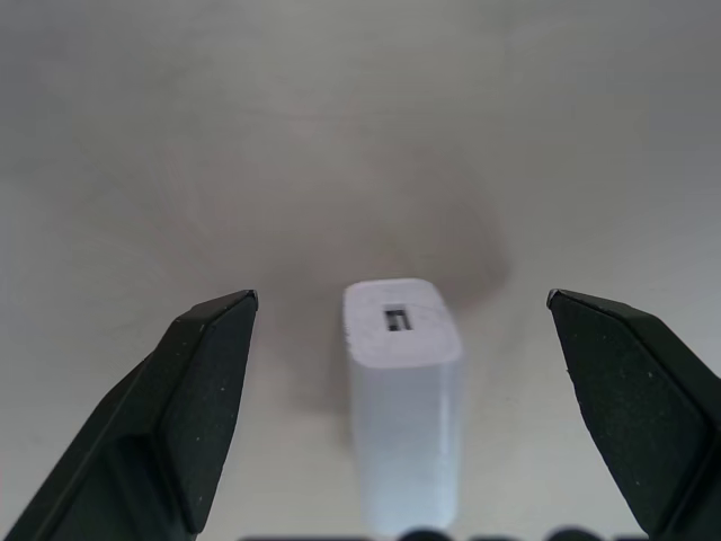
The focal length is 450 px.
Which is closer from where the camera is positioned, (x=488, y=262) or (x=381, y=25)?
(x=381, y=25)

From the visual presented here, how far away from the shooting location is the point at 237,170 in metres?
0.097

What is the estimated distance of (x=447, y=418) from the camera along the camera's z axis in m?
0.094

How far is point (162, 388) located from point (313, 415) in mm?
66

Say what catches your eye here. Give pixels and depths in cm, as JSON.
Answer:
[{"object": "small white boxy charger", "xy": [402, 388], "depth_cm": 9.0}]

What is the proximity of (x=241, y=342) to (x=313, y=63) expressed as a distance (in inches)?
2.35

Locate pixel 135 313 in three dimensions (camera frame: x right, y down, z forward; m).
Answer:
(-0.056, 0.010, 0.109)

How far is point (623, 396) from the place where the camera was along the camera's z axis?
2.96 inches

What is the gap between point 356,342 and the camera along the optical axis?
0.310 feet

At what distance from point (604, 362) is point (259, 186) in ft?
0.257

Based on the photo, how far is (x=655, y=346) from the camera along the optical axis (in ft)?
0.229

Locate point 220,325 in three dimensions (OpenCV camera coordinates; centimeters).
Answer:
(-2.5, 0.9, 7.9)

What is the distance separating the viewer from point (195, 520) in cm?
6.8

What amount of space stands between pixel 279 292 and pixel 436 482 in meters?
0.058

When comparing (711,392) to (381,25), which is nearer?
(711,392)

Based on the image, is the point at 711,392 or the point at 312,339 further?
the point at 312,339

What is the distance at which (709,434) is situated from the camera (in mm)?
58

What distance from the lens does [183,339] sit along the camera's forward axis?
0.071m
